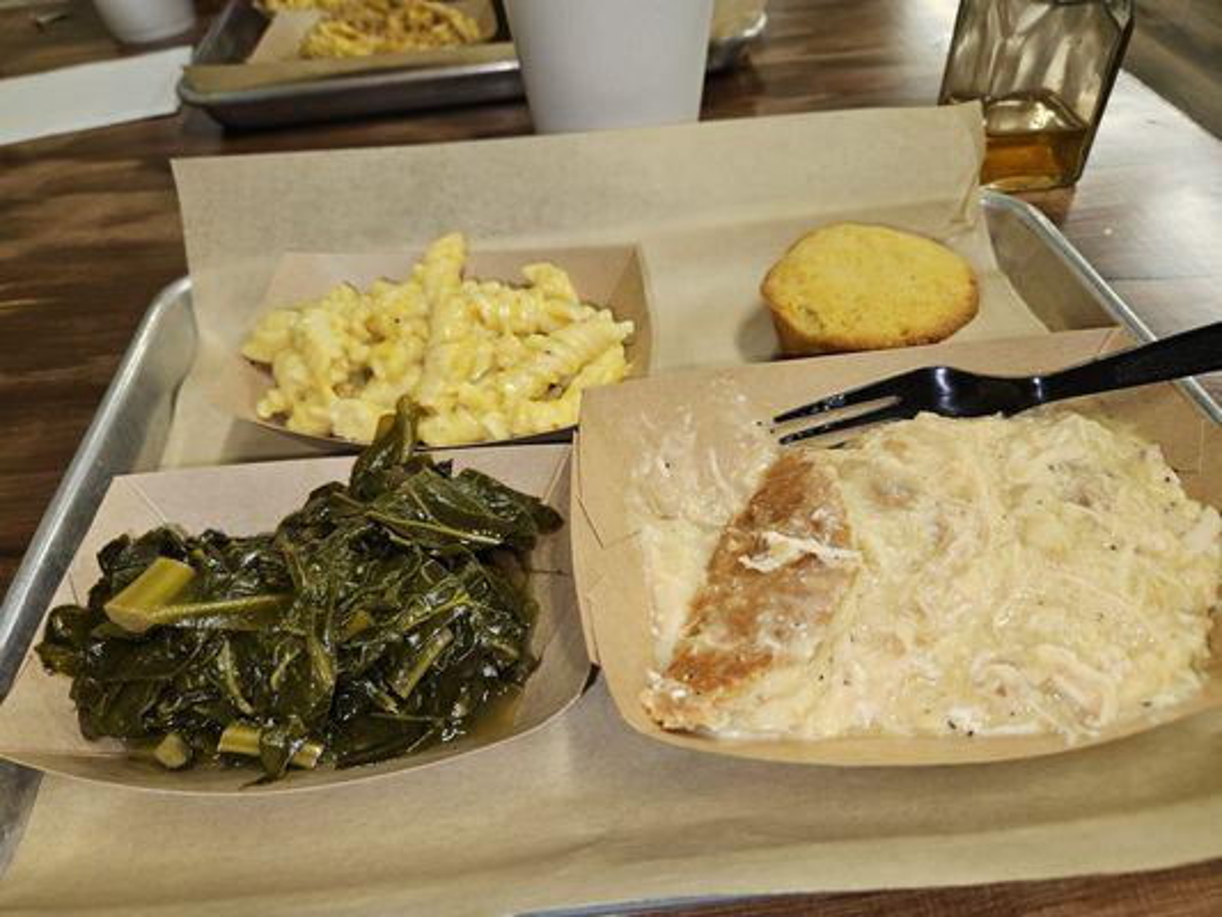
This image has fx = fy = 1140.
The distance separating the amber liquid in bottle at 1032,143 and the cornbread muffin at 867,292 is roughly 123 millimetres.
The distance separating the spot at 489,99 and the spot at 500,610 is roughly 315 millimetres.
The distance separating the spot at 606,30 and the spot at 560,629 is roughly 229 millimetres.
